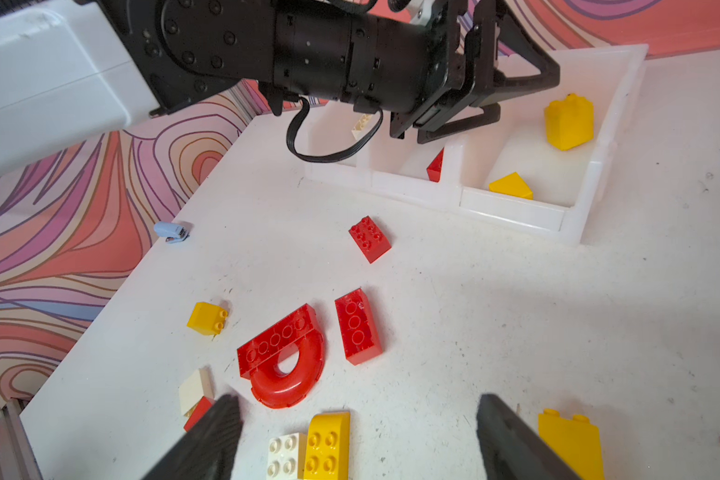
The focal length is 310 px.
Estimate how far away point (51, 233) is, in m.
0.566
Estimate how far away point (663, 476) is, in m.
0.191
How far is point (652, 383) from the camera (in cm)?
21.6
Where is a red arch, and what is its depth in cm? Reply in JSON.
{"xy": [286, 365], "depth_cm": 34.9}
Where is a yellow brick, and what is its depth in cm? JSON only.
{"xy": [327, 458], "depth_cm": 25.7}
